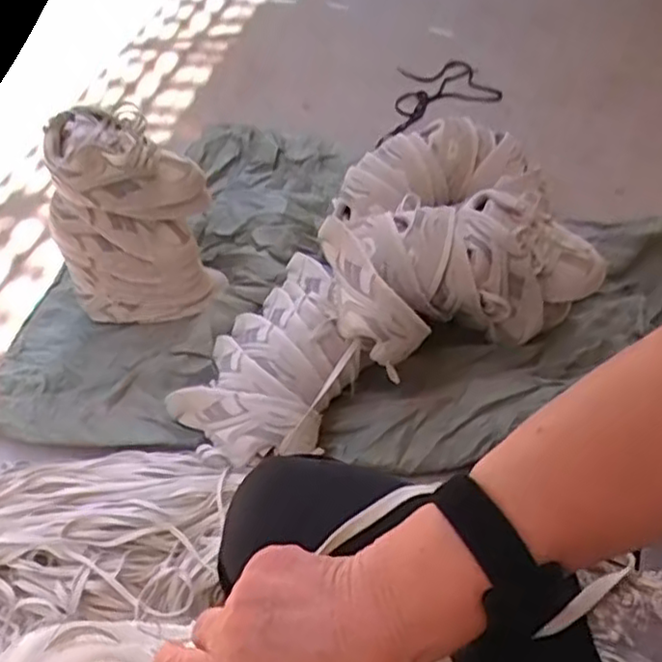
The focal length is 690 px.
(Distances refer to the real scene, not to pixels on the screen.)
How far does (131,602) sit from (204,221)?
721 mm

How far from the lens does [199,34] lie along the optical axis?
1979 mm

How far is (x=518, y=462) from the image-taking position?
297 millimetres

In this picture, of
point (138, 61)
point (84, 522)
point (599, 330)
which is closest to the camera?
point (84, 522)

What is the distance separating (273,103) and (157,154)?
73.7 cm

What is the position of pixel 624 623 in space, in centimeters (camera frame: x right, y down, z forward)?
(14.9, 14.9, 35.1)

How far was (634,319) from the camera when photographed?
3.612 ft

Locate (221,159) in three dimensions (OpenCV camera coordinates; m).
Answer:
(-0.223, -0.349, 1.405)

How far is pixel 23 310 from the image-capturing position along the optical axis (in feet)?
3.933

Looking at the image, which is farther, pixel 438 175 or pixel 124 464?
pixel 438 175

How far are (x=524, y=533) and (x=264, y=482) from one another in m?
0.194

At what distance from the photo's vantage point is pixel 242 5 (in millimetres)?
2092

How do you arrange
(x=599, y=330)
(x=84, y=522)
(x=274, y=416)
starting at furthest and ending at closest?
1. (x=599, y=330)
2. (x=274, y=416)
3. (x=84, y=522)

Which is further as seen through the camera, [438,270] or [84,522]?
[438,270]

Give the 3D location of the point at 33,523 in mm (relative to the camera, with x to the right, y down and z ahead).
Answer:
(-334, 216, 773)

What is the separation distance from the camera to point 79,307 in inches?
46.39

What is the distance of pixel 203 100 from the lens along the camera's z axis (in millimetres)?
1648

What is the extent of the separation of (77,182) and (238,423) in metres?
0.416

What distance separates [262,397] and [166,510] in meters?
0.180

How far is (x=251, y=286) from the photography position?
3.727 feet

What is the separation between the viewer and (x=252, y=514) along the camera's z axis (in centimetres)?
43.4

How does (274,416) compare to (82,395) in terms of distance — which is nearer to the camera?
(274,416)

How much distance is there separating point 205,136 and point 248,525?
3.813 feet
